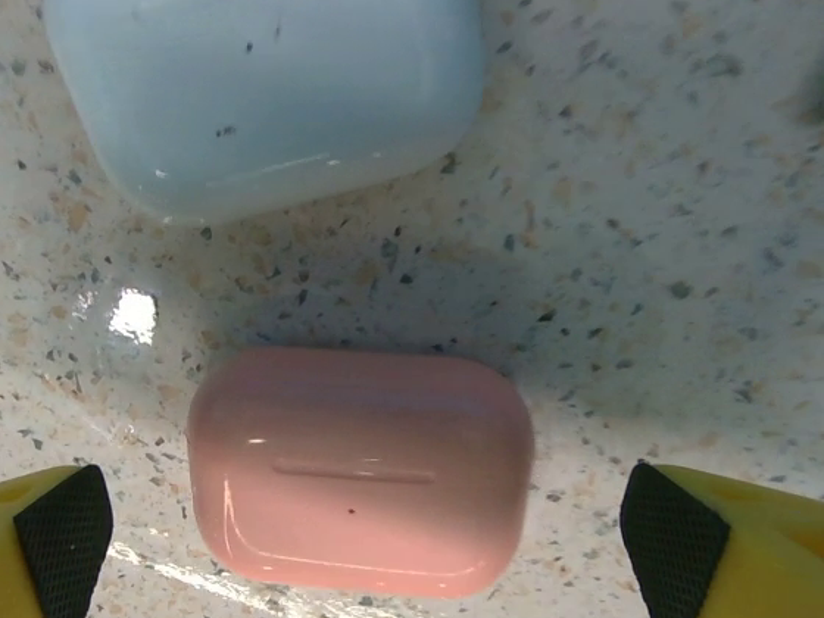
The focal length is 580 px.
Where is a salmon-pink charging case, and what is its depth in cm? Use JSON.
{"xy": [368, 473], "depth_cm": 9.5}
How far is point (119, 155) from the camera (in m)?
0.081
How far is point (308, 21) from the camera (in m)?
0.073
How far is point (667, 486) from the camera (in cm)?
8.0
